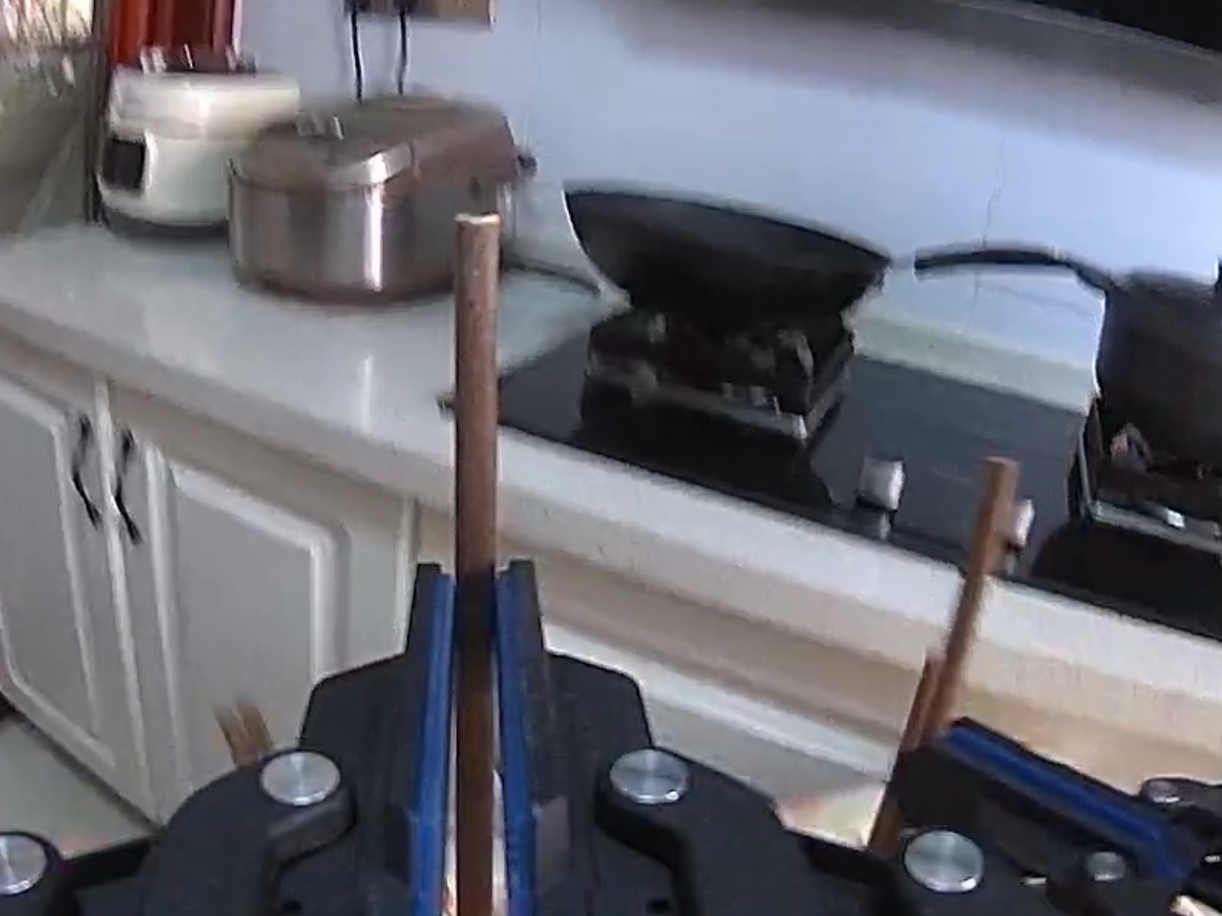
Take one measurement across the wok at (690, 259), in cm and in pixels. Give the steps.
True size: about 25.1 cm
Opposite edges: (577, 237), (864, 294)
Size in pixels = sqrt((864 - 577)^2 + (294 - 237)^2) = 293 px
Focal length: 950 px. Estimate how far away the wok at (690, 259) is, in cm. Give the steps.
Distance = focal length * true size / size in pixels = 950 * 25.1 / 293 = 81.4 cm
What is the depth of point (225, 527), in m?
0.871
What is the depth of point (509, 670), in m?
0.098
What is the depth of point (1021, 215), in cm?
94.3
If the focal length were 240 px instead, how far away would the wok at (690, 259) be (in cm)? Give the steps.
Distance = focal length * true size / size in pixels = 240 * 25.1 / 293 = 20.6 cm
